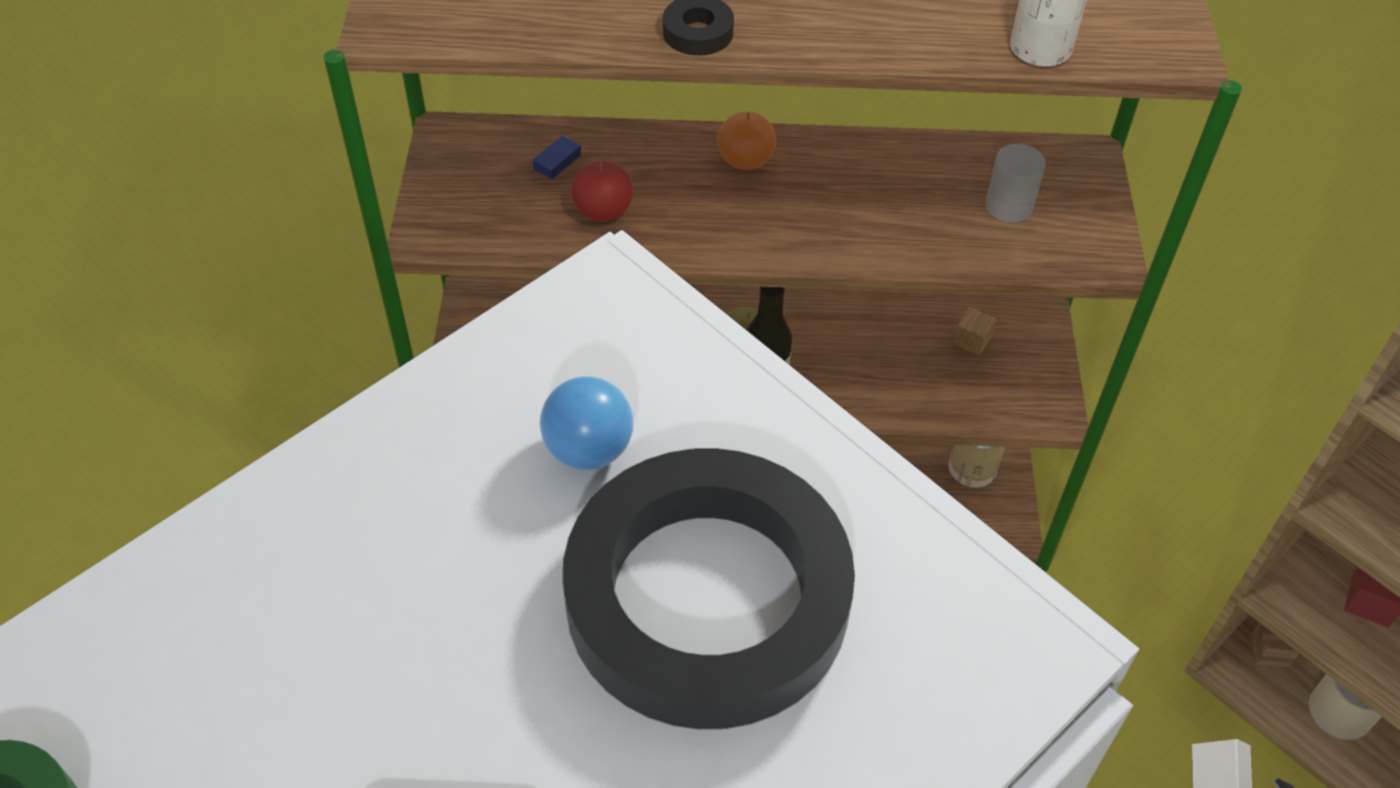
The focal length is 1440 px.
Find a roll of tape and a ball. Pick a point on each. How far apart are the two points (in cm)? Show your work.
Roll of tape: at (711, 678), depth ≈ 53.4 cm
Ball: at (586, 422), depth ≈ 59.0 cm
Difference across the image ≈ 10.7 cm
Depth difference = 59.0 - 53.4 = 5.6 cm
Distance = √(difference across the image² + depth difference²) = √(10.7² + 5.6²) = 12.1 cm
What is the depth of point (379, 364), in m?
2.350
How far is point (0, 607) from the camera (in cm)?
206.8
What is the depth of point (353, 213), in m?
2.557
